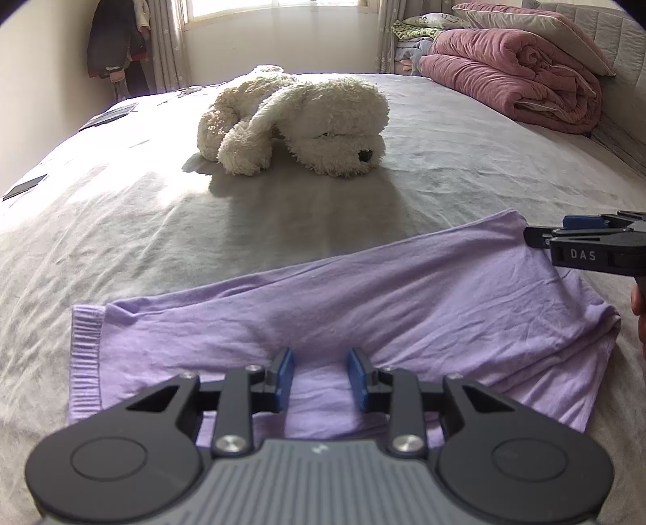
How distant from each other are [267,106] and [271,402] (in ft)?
0.93

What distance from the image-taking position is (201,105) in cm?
70.9

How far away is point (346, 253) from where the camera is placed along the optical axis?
8.89 inches

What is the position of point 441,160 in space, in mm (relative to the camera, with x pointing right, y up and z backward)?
(166, 169, -362)

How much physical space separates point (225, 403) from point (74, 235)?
1.092ft

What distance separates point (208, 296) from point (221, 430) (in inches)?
5.44

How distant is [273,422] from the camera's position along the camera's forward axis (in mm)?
130

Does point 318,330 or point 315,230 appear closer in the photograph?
point 318,330

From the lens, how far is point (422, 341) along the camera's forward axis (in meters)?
0.16

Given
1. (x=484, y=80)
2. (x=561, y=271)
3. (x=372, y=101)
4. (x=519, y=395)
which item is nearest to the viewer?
(x=519, y=395)

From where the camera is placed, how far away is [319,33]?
5.300 ft

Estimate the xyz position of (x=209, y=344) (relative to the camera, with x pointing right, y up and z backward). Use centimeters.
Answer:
(-6.1, -3.3, -15.8)

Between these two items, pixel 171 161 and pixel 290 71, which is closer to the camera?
pixel 171 161

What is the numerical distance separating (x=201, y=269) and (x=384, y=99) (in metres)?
0.27

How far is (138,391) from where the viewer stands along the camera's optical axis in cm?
12.8

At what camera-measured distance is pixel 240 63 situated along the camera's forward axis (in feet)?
5.66

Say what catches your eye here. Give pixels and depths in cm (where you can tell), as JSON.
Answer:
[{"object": "purple garment", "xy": [343, 306], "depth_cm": 17.9}, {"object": "bed", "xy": [121, 225], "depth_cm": 26.7}, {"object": "grey padded headboard", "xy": [605, 45]}]

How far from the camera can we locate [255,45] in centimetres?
164.3
